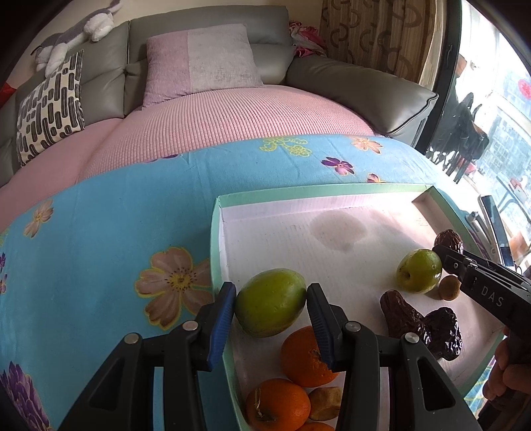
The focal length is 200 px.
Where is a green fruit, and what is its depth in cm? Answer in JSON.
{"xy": [270, 303], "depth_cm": 10.5}
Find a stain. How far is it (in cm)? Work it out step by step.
Location: (335, 228)
Edge pixels: (320, 213), (354, 244)
Size in pixels = √((354 - 320)² + (244 - 213)²) = 46 px
Real size ≈ 4.5 cm
Depth = focal length × real size / size in pixels = 200 × 4.5 / 46 = 19.6 cm
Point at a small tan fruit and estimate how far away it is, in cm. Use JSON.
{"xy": [327, 402], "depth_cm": 8.2}
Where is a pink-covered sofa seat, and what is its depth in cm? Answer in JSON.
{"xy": [216, 126], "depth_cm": 33.6}
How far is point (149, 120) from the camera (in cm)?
36.8
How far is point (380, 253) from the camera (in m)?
0.17
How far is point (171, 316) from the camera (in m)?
0.13
